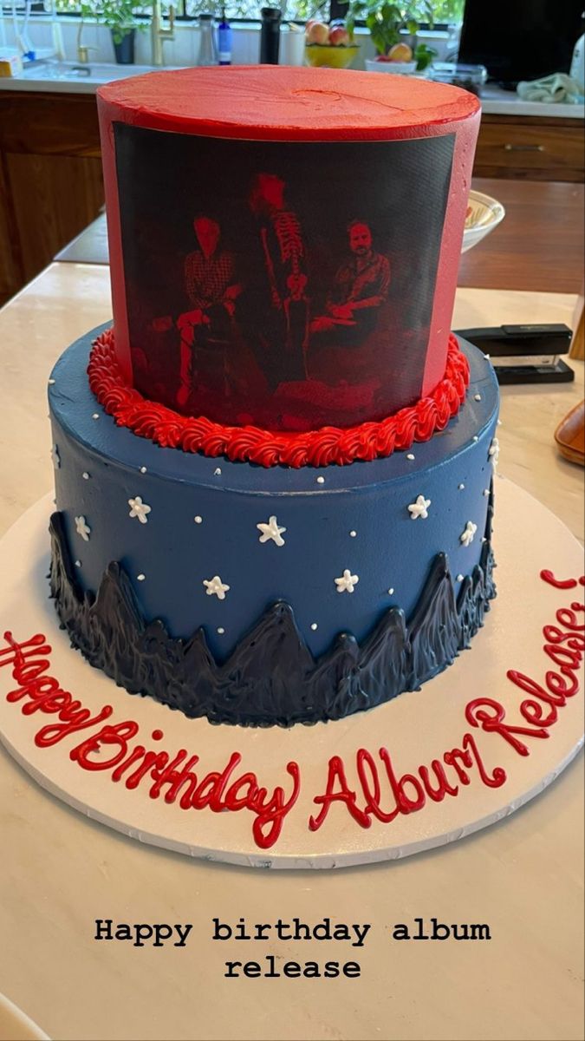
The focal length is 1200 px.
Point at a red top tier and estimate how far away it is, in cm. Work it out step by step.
Pixel: (285, 238)
Endpoints: (110, 248), (460, 229)
Span in pixels = √((460 − 110)² + (248 − 229)²) = 351 px
Physical span ≈ 14.8 cm
Distance = focal length × physical span ÷ span in pixels = 1200 × 14.8 ÷ 351 = 50.6 cm
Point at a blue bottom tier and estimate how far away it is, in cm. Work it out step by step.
Pixel: (268, 561)
Endpoints: (55, 555), (490, 571)
Span in pixels = √((490 − 55)² + (571 − 555)²) = 435 px
Physical span ≈ 20.3 cm
Distance = focal length × physical span ÷ span in pixels = 1200 × 20.3 ÷ 435 = 56.0 cm
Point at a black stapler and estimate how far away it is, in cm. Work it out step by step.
Pixel: (524, 352)
Endpoints: (457, 334), (571, 369)
Span in pixels = √((571 − 457)² + (369 − 334)²) = 119 px
Physical span ≈ 9.0 cm
Distance = focal length × physical span ÷ span in pixels = 1200 × 9.0 ÷ 119 = 90.8 cm
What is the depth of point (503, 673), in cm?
60.4
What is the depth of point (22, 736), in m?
0.558
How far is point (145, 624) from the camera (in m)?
0.575
